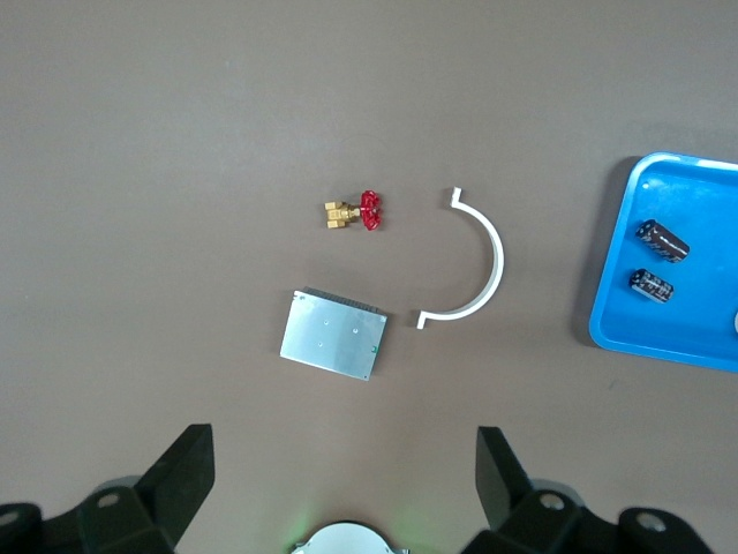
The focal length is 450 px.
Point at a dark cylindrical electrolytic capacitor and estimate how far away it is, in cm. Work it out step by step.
Position in the image: (662, 241)
Endpoints: (642, 225), (684, 258)
Size in the image = √((684 − 642)² + (258 − 225)²) = 53 px
Actual size ≈ 6.6 cm
Distance = focal length × actual size ÷ size in the image = 450 × 6.6 ÷ 53 = 56.0 cm
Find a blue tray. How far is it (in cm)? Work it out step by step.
Position in the image: (687, 193)
Endpoints: (661, 358), (695, 159)
Size in the image = √((695 − 661)² + (358 − 159)²) = 202 px
Actual size ≈ 26.2 cm
Distance = focal length × actual size ÷ size in the image = 450 × 26.2 ÷ 202 = 58.4 cm
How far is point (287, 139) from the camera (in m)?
0.605
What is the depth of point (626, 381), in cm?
64.4
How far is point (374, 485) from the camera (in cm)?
70.0
